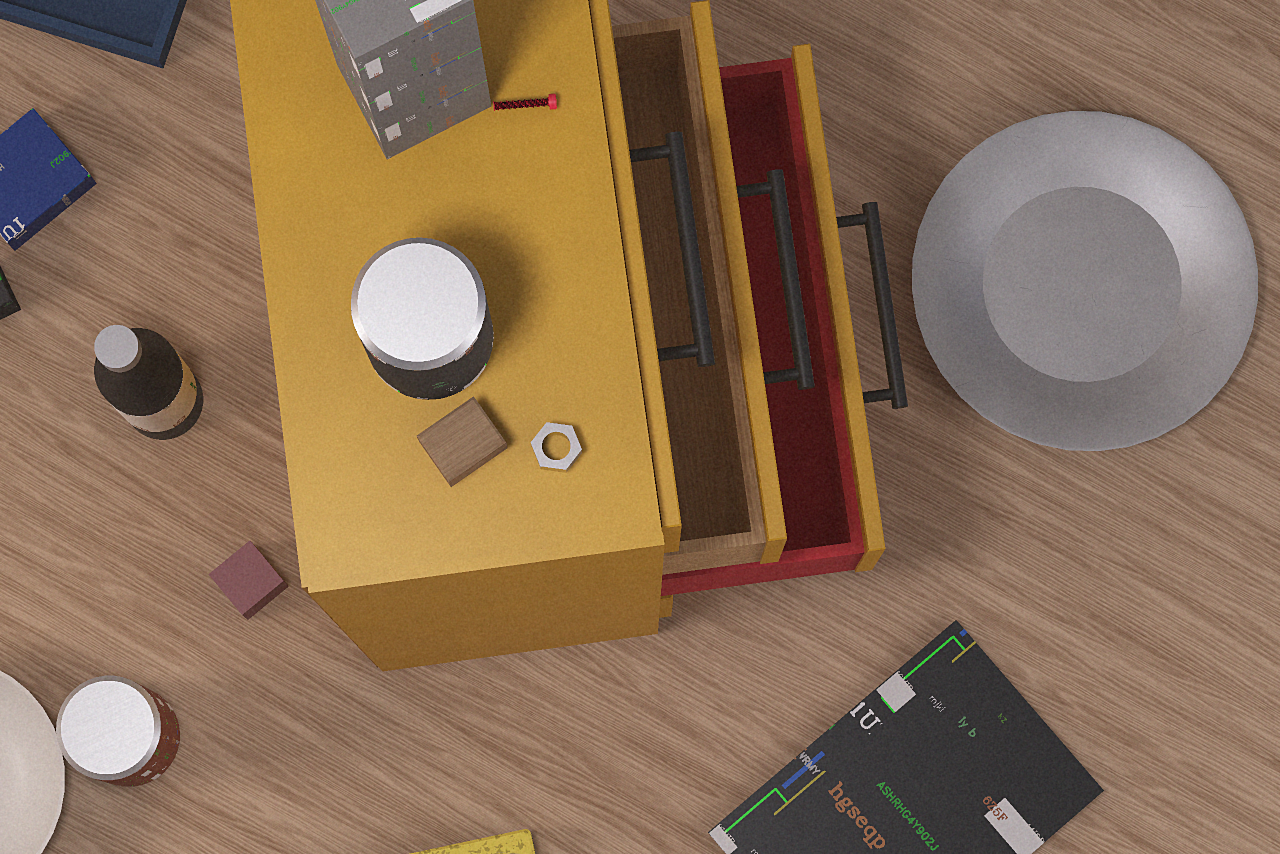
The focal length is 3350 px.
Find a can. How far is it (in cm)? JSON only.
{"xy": [117, 731], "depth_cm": 236.4}
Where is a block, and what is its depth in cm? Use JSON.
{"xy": [462, 441], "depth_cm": 190.6}
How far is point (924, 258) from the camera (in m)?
2.510
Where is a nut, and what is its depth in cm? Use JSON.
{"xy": [550, 432], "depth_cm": 191.8}
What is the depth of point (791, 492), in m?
2.349
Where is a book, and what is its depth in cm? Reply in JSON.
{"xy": [921, 770], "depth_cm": 246.1}
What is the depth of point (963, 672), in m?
2.472
